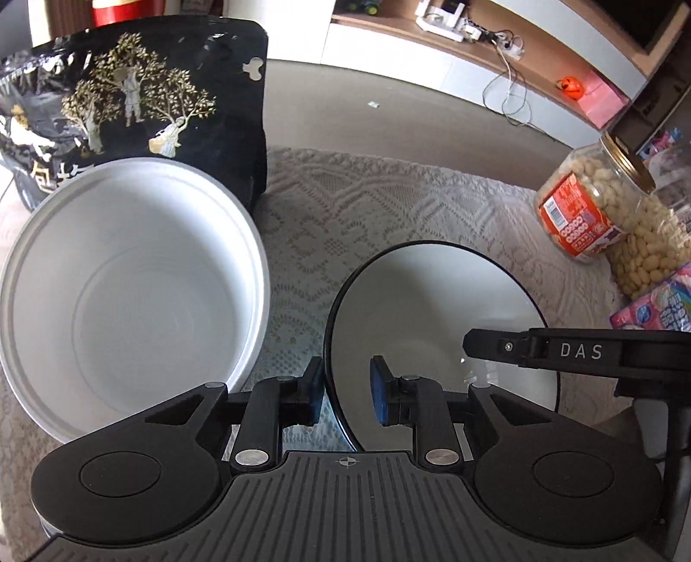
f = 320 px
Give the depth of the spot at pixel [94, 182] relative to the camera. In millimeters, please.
About 137mm

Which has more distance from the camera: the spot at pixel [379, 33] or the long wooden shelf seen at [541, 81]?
The long wooden shelf seen at [541, 81]

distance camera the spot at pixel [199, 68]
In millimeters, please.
About 123mm

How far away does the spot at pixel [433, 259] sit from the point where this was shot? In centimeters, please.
About 17.7cm

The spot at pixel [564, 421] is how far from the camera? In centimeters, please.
About 6.4cm

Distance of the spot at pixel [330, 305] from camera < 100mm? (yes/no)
No

